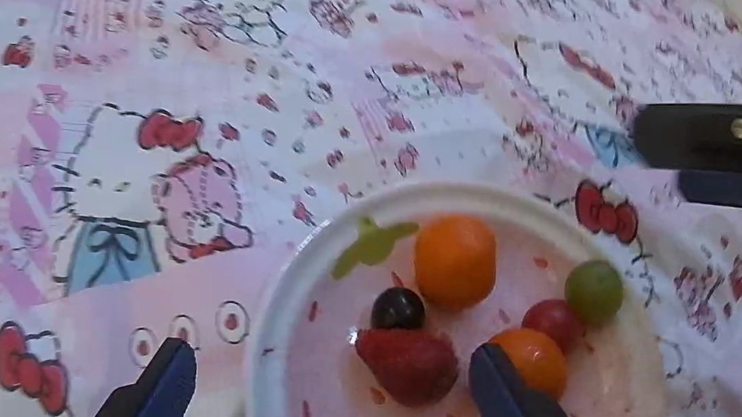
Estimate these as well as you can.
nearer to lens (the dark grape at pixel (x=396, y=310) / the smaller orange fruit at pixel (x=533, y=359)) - The smaller orange fruit.
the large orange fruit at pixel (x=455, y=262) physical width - 38 mm.
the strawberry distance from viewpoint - 158 mm.
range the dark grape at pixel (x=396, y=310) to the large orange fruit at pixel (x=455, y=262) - 33 mm.
